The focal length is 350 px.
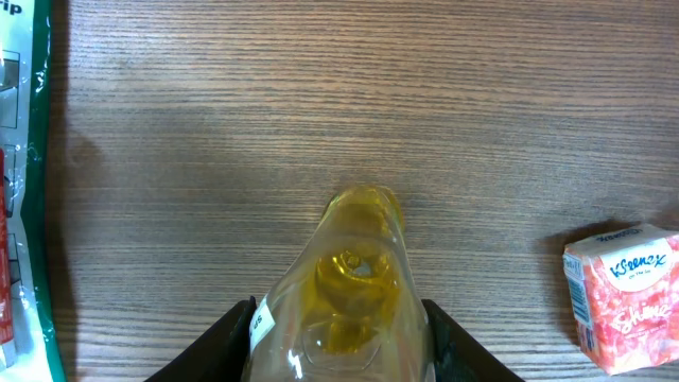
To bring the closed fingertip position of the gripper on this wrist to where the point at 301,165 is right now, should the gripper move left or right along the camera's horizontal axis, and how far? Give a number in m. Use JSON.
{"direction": "left", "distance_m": 0.020}

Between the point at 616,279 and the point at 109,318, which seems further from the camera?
the point at 109,318

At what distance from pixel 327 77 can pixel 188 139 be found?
8.7cm

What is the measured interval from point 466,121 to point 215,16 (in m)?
0.152

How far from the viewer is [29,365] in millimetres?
200

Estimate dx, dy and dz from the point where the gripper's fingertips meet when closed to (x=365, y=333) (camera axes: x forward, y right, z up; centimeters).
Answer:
(-1.7, 0.7, 0.2)

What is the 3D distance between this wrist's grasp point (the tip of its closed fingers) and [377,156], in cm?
12.0

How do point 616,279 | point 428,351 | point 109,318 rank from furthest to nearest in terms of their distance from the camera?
point 109,318
point 616,279
point 428,351

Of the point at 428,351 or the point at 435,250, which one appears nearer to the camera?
the point at 428,351

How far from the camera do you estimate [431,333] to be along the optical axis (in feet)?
0.258

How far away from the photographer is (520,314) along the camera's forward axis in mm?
215

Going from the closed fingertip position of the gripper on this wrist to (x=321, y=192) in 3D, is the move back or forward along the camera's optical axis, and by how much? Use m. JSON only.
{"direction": "forward", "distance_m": 0.107}

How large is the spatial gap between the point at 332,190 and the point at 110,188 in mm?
130

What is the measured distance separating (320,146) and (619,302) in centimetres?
18.5

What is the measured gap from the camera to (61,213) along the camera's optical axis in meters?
0.201

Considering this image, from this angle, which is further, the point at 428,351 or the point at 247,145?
the point at 247,145

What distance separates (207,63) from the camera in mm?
191

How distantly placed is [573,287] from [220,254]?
0.212 metres

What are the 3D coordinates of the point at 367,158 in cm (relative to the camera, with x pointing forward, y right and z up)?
(19.9, 1.8, 1.8)

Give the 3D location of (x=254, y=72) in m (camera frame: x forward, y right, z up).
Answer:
(0.192, -0.046, 0.066)

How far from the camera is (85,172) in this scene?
0.649 ft

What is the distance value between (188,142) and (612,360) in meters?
0.271

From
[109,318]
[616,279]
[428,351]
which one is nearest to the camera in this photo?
[428,351]

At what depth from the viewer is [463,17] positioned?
0.189 metres

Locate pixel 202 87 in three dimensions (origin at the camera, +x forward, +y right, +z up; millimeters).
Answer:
(192, -75, 58)

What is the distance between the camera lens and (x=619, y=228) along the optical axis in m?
0.208

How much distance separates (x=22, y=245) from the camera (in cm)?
18.5
